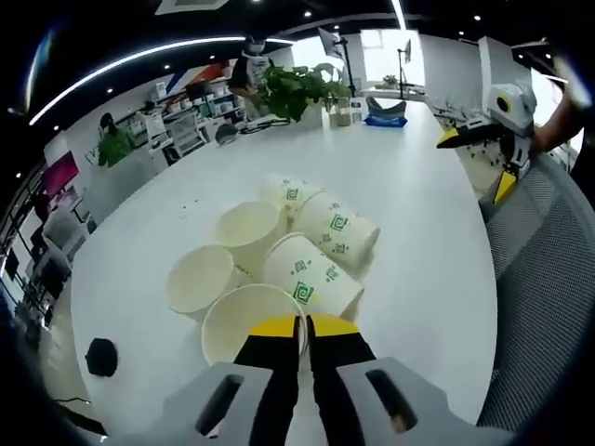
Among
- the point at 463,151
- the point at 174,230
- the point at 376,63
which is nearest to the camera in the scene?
the point at 174,230

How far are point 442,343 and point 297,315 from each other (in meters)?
0.157

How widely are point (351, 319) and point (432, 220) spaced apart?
200mm

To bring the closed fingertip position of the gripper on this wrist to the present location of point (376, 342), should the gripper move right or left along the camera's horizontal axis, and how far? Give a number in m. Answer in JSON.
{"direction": "right", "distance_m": 0.074}

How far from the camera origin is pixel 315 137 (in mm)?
658

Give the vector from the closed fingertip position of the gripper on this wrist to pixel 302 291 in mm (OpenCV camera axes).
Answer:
(3, 6, 32)

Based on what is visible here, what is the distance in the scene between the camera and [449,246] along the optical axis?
0.217 meters

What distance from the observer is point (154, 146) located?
2.179 m

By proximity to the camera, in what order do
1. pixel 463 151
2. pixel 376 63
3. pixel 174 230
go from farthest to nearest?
pixel 376 63 → pixel 463 151 → pixel 174 230

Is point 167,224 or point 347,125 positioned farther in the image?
point 347,125

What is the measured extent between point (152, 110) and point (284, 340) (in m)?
4.672

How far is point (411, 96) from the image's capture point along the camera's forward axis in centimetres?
236.2

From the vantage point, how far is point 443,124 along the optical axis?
3096 millimetres

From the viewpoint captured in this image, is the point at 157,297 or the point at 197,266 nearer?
the point at 197,266

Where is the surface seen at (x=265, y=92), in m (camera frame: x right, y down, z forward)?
(-0.145, -0.515, 0.648)

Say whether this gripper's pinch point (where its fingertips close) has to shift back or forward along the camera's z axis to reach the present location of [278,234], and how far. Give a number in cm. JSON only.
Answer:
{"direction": "forward", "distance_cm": 6.2}

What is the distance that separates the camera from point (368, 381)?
0.045m

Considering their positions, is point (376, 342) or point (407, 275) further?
point (407, 275)

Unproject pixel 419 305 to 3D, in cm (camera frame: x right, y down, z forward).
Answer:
(12.8, 9.0, 17.3)

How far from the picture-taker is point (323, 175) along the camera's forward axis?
419 millimetres

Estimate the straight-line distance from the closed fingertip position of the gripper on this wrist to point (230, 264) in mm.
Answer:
65

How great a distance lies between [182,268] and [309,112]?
2.490ft

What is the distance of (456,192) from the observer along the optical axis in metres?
0.298

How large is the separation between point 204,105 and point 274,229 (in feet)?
14.069

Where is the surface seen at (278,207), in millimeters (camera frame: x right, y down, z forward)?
(-25, -16, 204)

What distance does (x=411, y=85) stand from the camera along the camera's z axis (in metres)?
2.111

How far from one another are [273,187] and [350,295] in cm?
19.0
